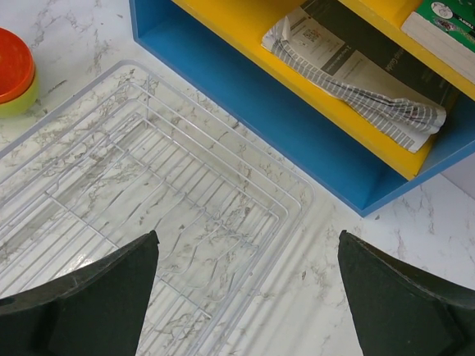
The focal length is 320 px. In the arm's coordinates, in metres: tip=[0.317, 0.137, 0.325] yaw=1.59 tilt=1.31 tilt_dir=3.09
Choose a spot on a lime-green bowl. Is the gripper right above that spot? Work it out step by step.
Lime-green bowl: pixel (15, 107)
Where the gripper would land: (193, 309)
Error right in the picture ≈ -0.259 m
Error up in the picture ≈ 0.249 m
Picture right, in the arm's axes = (cos(yaw), sin(yaw)) = (cos(1.59), sin(1.59)) = (-0.019, 1.000)
Picture up, in the arm's axes = (-sin(yaw), cos(yaw)) = (-1.000, -0.019)
Move = error right · picture right + error up · picture up = -0.259 · (-0.019, 1.000) + 0.249 · (-1.000, -0.019) = (-0.244, -0.264) m
New position = tip + move = (0.317, 0.137) + (-0.244, -0.264) = (0.073, -0.127) m
Length of the move = √((-0.244)² + (-0.264)²) = 0.359 m
Lined up (within 0.02 m)? 0.359 ≥ 0.02, so no
